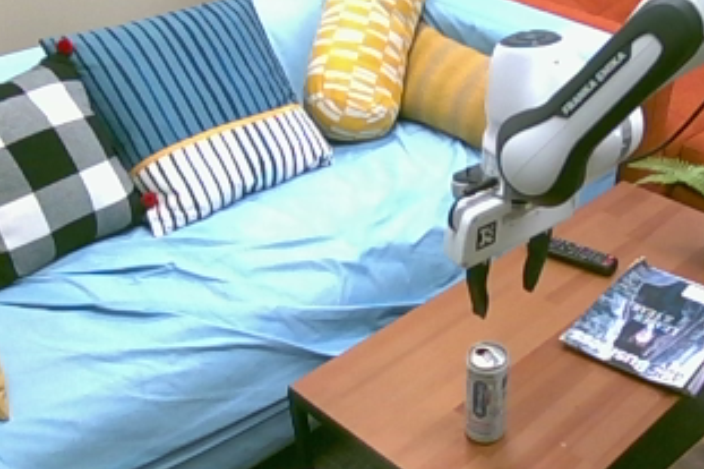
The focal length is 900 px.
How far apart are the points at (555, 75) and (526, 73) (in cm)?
3.1
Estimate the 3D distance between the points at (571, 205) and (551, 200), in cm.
24.7
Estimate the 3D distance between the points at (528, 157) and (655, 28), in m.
0.17
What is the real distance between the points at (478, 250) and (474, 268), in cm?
5.0
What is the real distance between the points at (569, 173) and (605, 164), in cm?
6.9
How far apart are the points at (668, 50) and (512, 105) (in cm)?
23.1
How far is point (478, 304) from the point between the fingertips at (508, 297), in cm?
5.2
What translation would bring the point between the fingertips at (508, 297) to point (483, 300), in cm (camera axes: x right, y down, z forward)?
-3.3, 0.2, -4.9
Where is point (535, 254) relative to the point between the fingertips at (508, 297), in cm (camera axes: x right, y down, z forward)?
3.4, -5.5, -1.1
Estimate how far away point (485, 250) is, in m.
1.04
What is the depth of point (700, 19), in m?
0.75
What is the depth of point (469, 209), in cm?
100.7
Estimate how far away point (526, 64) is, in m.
0.93
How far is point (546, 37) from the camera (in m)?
0.95
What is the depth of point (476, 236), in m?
1.02
